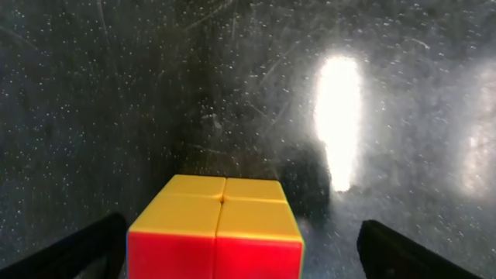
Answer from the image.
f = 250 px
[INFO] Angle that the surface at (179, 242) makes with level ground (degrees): 4
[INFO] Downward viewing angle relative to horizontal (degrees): 83
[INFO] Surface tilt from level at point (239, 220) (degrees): 86
